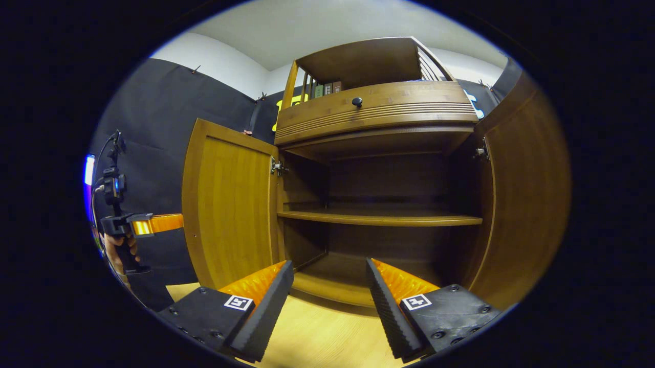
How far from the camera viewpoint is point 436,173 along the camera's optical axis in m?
0.544

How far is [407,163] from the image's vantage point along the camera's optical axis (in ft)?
1.990

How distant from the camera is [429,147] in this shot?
43.6cm

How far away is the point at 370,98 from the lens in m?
0.350

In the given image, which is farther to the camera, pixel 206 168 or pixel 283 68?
pixel 283 68

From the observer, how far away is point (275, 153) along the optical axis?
46.6 centimetres

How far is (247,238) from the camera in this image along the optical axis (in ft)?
1.194

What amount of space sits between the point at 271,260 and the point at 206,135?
0.423 metres

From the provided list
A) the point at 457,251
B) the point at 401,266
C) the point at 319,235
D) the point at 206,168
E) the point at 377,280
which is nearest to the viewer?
the point at 377,280

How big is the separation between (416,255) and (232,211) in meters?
0.686

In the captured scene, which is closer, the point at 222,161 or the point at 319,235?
the point at 222,161

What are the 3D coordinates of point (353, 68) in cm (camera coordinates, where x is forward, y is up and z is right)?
(61.8, 69.6, 12.9)

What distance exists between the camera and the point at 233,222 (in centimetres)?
32.9

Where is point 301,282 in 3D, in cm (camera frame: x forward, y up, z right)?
(45.9, -36.0, -9.0)

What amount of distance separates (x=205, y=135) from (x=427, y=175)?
2.360 feet

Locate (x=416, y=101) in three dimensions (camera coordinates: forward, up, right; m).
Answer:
(0.293, 0.228, 0.204)

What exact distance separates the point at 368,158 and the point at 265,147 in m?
0.435

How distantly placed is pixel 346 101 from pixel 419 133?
8.43 inches

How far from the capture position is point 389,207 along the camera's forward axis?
2.050ft

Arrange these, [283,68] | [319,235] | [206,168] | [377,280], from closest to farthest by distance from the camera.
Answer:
[377,280] < [206,168] < [319,235] < [283,68]

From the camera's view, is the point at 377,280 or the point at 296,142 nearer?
the point at 377,280

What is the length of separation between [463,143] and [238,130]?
51.61 inches

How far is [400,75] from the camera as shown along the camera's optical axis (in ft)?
2.007
